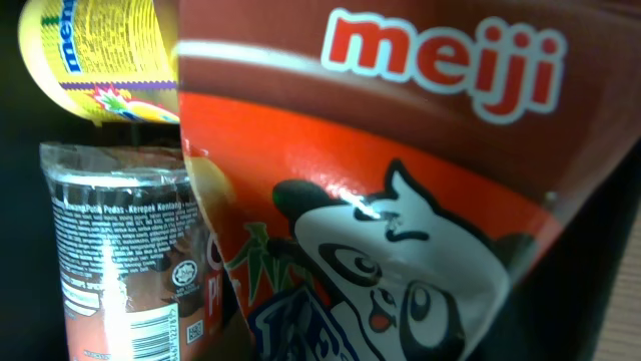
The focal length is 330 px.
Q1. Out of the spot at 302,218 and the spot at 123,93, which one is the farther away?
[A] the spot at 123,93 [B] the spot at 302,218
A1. [A]

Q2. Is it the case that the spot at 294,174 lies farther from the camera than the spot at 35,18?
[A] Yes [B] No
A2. [B]

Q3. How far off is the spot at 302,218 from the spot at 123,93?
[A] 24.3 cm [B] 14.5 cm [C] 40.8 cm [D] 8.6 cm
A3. [D]

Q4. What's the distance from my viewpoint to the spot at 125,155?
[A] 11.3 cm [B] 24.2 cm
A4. [A]

